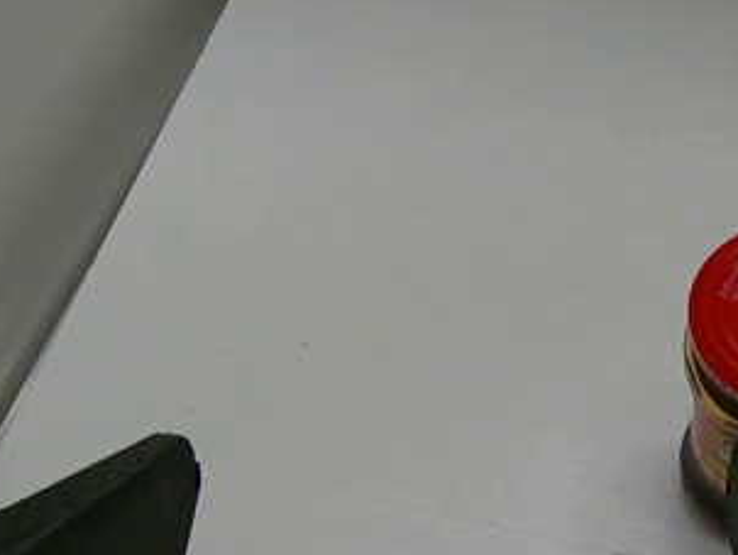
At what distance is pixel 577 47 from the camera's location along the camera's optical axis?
0.540 meters

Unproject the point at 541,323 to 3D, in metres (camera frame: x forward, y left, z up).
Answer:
(0.446, -0.081, -0.022)

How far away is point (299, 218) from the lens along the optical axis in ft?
1.708

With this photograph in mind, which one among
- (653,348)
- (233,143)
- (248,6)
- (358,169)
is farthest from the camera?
(248,6)

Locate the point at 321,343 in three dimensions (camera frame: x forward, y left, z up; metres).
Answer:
(0.473, 0.022, -0.032)

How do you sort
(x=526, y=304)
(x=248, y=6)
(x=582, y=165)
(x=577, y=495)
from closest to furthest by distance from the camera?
(x=577, y=495)
(x=526, y=304)
(x=582, y=165)
(x=248, y=6)

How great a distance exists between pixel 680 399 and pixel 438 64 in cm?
25.1

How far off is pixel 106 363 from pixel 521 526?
231 mm

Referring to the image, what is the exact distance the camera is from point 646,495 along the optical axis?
0.386m

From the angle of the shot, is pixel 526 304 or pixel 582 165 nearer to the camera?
pixel 526 304

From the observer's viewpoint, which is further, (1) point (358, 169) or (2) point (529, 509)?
(1) point (358, 169)

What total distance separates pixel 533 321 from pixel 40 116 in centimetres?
29.7

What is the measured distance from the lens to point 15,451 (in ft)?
1.585

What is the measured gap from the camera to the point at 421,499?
0.413 metres

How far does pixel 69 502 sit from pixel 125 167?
1.719 feet

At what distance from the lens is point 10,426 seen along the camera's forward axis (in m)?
0.493

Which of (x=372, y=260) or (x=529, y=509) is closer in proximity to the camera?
(x=529, y=509)

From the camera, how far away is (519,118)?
521mm

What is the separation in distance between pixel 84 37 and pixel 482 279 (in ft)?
0.908

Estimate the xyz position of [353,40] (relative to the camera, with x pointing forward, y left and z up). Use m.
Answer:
(0.589, 0.008, 0.140)

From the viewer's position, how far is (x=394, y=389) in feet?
1.466

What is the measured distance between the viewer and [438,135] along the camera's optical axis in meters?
0.529

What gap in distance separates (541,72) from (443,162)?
0.079 metres
